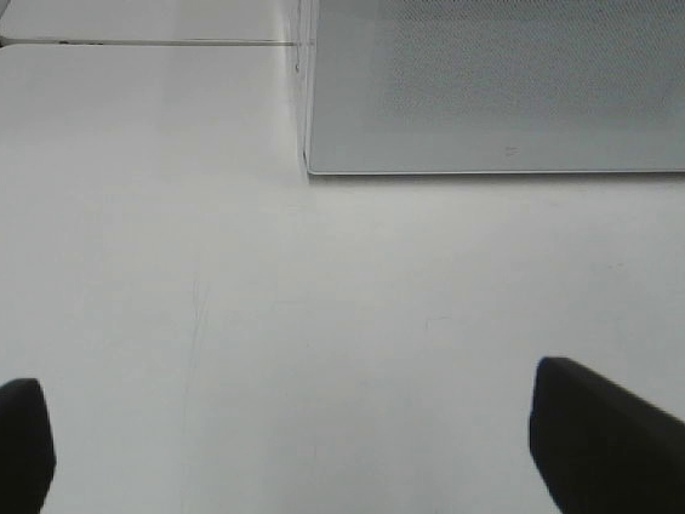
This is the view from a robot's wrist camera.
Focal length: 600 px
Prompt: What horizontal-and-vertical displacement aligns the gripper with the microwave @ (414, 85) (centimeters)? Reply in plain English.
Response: Just 9.8 cm to the right and 3.7 cm up.

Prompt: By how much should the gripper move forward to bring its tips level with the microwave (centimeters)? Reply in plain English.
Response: Around 38.2 cm to go.

